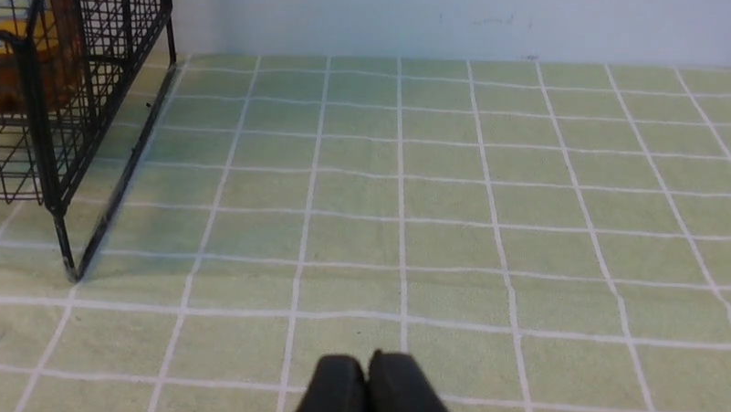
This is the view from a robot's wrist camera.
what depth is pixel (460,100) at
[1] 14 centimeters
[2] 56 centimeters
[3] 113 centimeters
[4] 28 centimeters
[2] 56 centimeters
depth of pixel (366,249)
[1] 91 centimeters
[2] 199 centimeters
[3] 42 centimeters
[3] 42 centimeters
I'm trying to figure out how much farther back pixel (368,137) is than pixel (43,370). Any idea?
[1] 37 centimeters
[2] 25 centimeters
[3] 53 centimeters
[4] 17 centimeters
[4] 17 centimeters
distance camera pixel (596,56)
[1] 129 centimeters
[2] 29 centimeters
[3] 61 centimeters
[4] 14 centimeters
[3] 61 centimeters
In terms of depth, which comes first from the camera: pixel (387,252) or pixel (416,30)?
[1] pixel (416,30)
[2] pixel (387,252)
[2] pixel (387,252)
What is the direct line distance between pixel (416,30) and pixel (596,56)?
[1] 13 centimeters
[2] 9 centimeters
[1] 13 centimeters
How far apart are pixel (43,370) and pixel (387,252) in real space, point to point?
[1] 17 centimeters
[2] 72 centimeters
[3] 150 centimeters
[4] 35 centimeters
[1] 17 centimeters
